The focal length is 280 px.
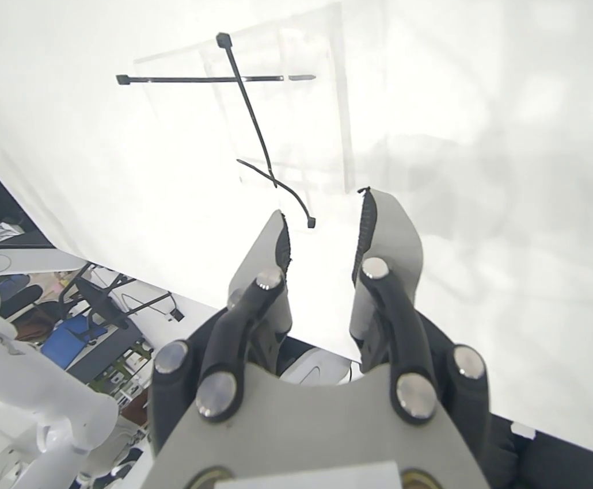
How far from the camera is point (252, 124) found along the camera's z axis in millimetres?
166

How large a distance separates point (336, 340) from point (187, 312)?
2.872 m

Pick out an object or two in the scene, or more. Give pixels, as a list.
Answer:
- zip ties [247, 107]

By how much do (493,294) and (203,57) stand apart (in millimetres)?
228

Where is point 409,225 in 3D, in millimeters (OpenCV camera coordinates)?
(45, -8, 96)

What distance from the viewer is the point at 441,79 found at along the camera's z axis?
3.88 inches

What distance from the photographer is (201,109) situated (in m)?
0.181

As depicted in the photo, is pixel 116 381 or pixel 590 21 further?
pixel 116 381

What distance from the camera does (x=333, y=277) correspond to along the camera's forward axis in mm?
211

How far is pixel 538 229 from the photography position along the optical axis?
0.368 feet

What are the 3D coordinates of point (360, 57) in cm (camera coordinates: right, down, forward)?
(3.1, -8.8, 11.0)

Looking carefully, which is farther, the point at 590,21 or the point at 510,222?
the point at 510,222

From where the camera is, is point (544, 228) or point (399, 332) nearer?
point (399, 332)

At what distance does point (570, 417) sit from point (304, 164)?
0.246 meters

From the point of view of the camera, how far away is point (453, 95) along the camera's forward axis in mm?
100

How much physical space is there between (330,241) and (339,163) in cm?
6.1

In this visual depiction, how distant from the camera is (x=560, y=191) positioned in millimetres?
99

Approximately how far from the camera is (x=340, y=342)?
26.4cm
